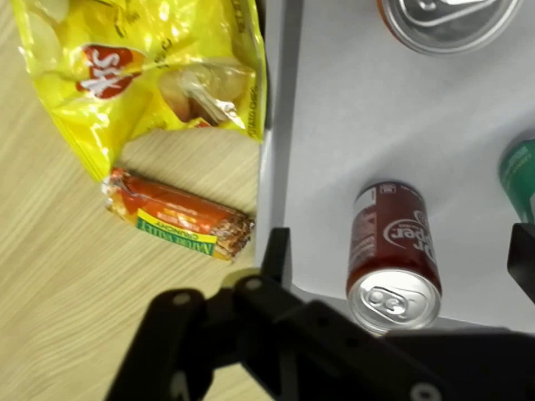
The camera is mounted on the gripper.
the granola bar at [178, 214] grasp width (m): 0.044
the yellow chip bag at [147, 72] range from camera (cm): 25.9
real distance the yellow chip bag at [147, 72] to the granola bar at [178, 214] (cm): 11.7
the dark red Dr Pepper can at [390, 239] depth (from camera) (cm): 24.7
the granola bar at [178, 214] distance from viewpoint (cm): 32.9
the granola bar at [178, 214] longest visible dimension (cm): 12.4
